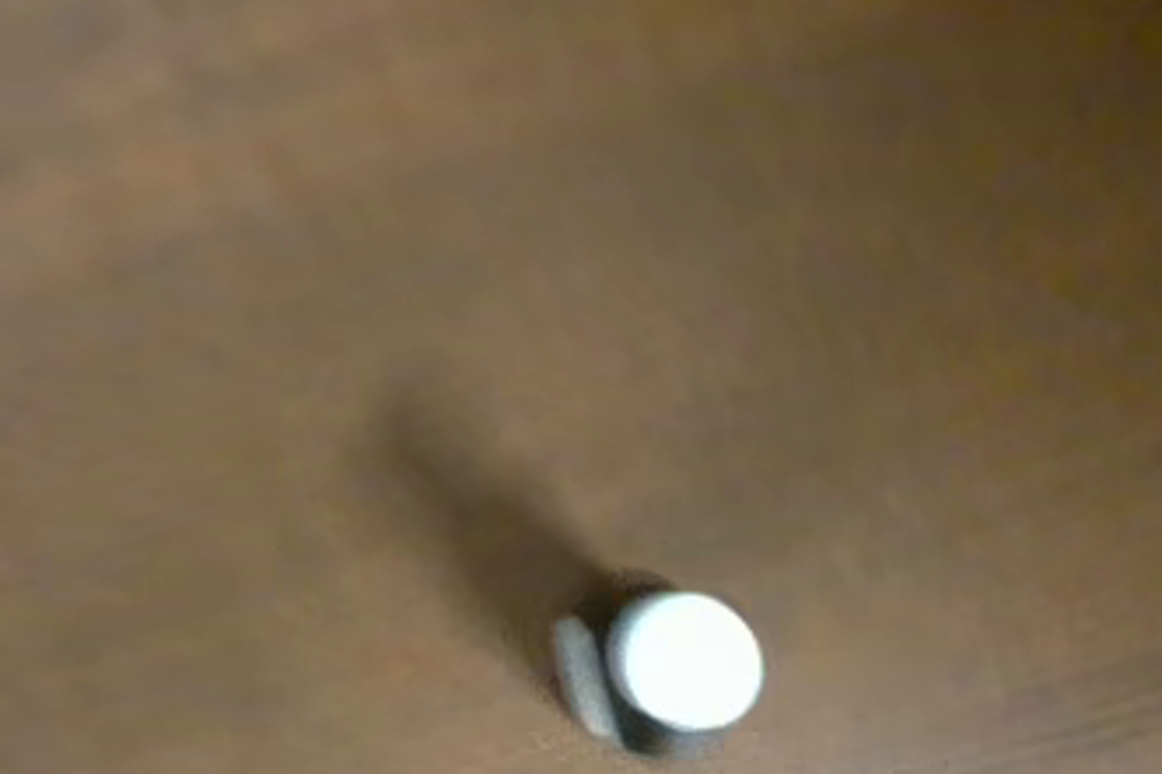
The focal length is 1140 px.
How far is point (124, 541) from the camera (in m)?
0.376
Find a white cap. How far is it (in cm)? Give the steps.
Location: (684, 642)
Opposite edges: (610, 661), (761, 661)
Span in the image = 761 − 610 = 151 px
Real span ≈ 3.6 cm
Distance from the camera = focal length × real span ÷ span in the image = 1140 × 3.6 ÷ 151 = 27.2 cm
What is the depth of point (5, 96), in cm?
39.5
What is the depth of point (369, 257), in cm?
39.5
